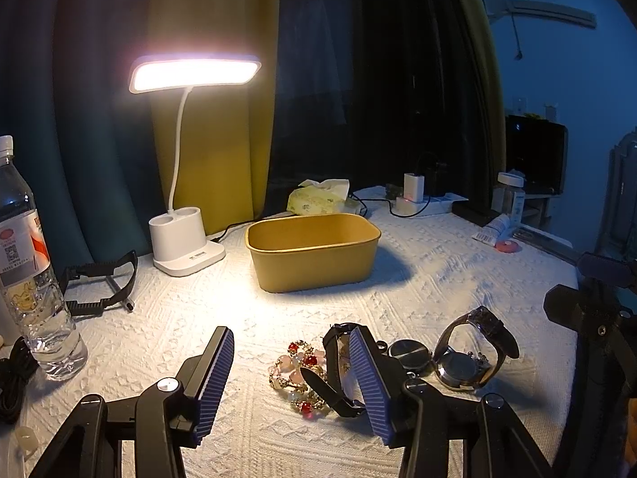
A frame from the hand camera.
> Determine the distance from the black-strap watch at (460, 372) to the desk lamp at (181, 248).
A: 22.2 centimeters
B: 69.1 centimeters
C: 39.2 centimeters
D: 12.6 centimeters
C
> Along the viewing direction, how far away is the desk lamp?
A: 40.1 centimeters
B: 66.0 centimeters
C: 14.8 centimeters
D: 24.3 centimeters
A
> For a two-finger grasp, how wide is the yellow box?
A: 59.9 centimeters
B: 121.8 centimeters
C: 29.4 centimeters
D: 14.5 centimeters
D
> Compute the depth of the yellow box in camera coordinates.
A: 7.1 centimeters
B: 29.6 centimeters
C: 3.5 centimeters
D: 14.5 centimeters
B
